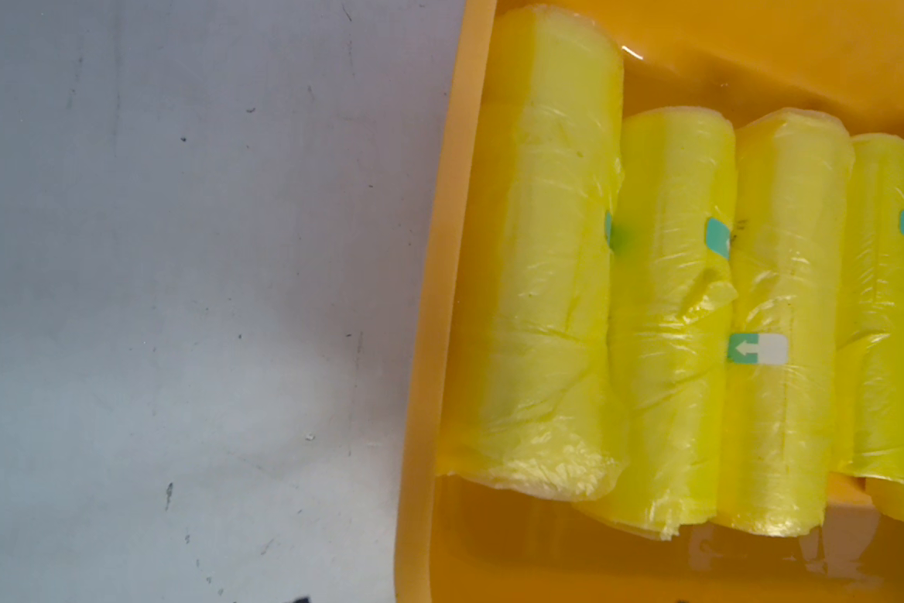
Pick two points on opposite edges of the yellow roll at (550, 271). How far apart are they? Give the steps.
True size: about 13.4 cm
Opposite edges: (525, 492), (581, 17)
Apparent size = sqrt((581 - 525)^2 + (492 - 17)^2) = 478 px
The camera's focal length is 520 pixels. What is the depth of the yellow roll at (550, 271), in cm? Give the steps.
Depth = focal length * true size / apparent size = 520 * 13.4 / 478 = 14.6 cm
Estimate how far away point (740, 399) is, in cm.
17.7
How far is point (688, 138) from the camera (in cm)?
17.2
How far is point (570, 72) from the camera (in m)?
0.16
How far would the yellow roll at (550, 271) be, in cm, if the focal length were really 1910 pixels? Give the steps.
Depth = focal length * true size / apparent size = 1910 * 13.4 / 478 = 53.5 cm
